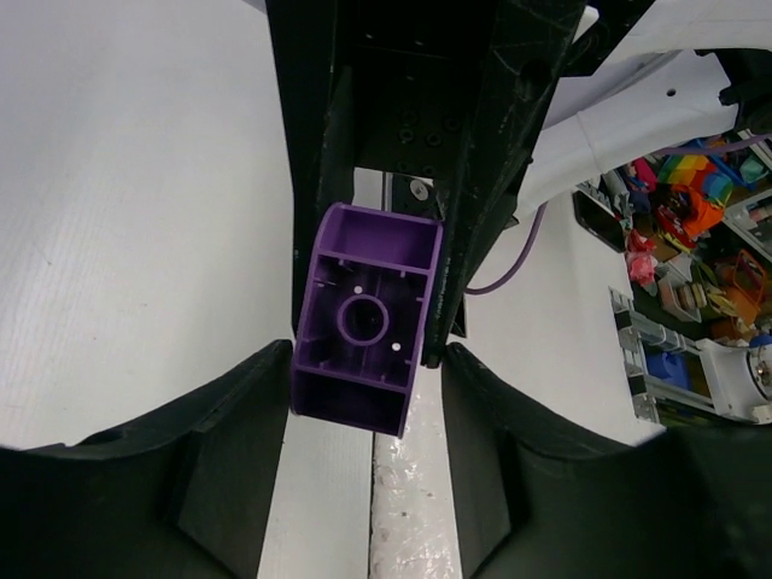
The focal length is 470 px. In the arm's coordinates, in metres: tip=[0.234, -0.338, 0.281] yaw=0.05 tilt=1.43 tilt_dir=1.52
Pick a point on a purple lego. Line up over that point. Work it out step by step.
Purple lego: at (374, 259)
Spot straight below the gripper: (363, 350)
Offset right in the image: about -0.016 m (measured in the arm's xy plane; from this camera angle, the point appears right of the landing spot)
Offset up in the image: about 0.013 m
Image right, in the arm's axes = (cos(yaw), sin(yaw)) = (cos(0.05), sin(0.05)) = (0.999, 0.050)
Image up, in the arm's axes = (-sin(yaw), cos(yaw)) = (-0.050, 0.999)
Move = offset right * image right + offset up * image up = -0.016 * (0.999, 0.050) + 0.013 * (-0.050, 0.999) = (-0.017, 0.012) m
Goal = tip + move = (0.234, -0.338) + (-0.017, 0.012) = (0.217, -0.326) m
Length of the move = sqrt((-0.017)^2 + 0.012^2) = 0.021 m
Lined up to begin with (within 0.02 m)? 0.021 >= 0.02, so no
